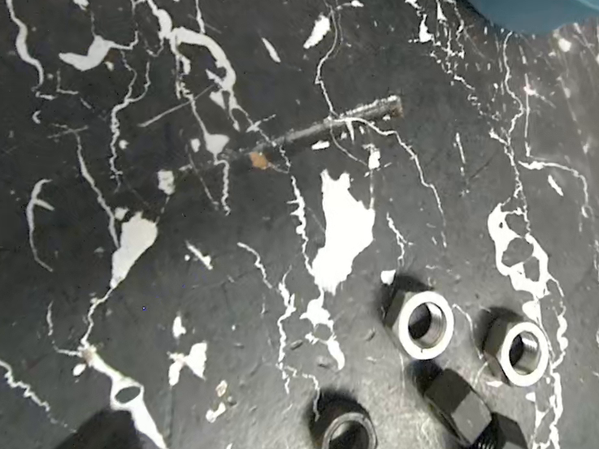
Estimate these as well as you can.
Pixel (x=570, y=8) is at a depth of 17.2 cm.
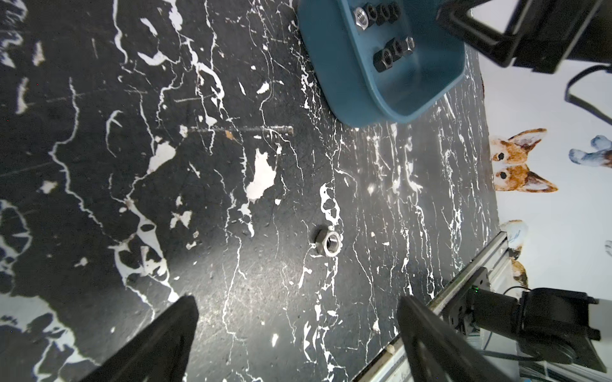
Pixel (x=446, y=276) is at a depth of 36.6 cm.
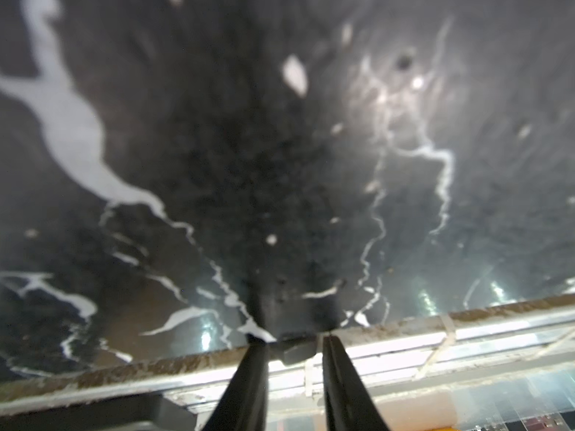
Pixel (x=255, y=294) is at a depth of 6.6 cm.
